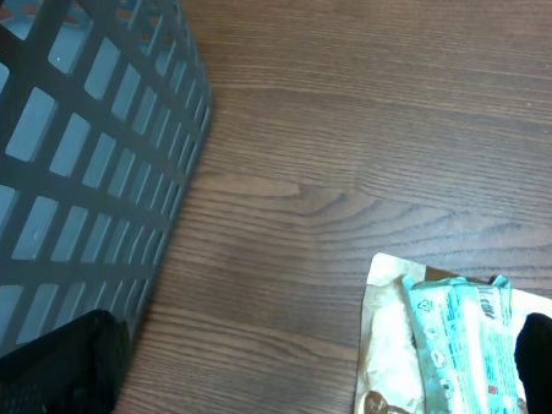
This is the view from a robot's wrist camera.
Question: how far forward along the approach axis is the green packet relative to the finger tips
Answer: 14.9 cm

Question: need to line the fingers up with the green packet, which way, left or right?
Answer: right

